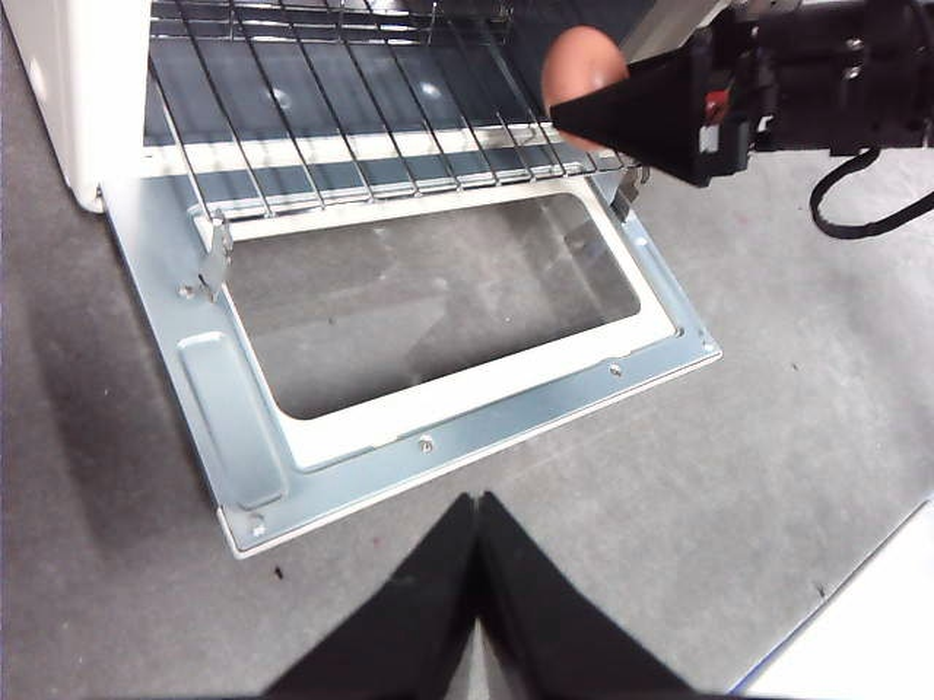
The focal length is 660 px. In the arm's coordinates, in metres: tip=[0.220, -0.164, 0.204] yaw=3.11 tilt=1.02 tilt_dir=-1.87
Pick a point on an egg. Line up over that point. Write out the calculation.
Egg: at (581, 69)
Where the gripper would land: (294, 672)
Offset right in the picture ~ 0.075 m
Offset up in the picture ~ 0.256 m
Picture right, in the arm's axes = (cos(yaw), sin(yaw)) = (cos(3.11), sin(3.11)) = (-1.000, 0.032)
Picture up, in the arm's axes = (-sin(yaw), cos(yaw)) = (-0.032, -1.000)
Move = offset right * picture right + offset up * picture up = 0.075 * (-1.000, 0.032) + 0.256 * (-0.032, -1.000) = (-0.083, -0.254) m
New position = tip + move = (0.220, -0.164) + (-0.083, -0.254) = (0.137, -0.418) m
Distance to move = sqrt((-0.083)**2 + (-0.254)**2) = 0.267 m
Lined up to begin with (within 0.02 m)? 0.267 >= 0.02, so no
